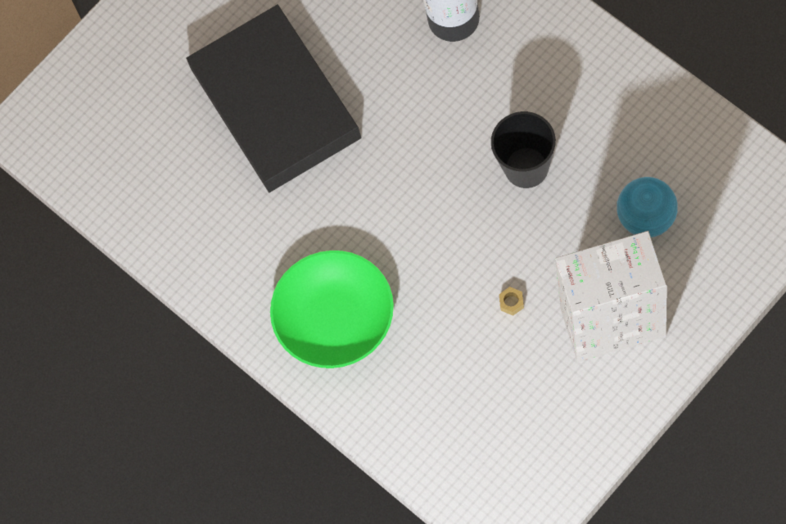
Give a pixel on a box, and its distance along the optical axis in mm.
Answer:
(612, 295), 2535 mm

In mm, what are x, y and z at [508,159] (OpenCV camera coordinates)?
(129, -115, 2775)

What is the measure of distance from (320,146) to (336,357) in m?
0.24

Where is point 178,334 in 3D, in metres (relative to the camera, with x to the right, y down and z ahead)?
(-0.318, 0.107, 3.659)

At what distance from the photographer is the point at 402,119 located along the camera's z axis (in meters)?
2.81

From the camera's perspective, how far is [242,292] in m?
2.76

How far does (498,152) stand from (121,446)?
42.94 inches

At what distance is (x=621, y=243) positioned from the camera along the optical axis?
2.55 m

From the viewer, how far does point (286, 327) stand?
2724 millimetres

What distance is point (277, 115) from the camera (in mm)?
2790

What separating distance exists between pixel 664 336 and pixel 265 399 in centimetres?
104.7

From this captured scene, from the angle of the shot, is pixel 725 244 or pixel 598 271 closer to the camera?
pixel 598 271

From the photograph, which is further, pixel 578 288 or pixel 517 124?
pixel 517 124

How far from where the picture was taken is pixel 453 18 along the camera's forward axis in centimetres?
277.9

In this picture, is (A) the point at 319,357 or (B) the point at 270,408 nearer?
(A) the point at 319,357

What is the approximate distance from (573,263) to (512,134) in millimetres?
248

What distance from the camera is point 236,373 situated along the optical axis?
11.907 feet

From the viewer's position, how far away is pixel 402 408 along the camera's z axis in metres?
2.69

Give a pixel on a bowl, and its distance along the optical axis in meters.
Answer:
[332, 309], 2.737 meters
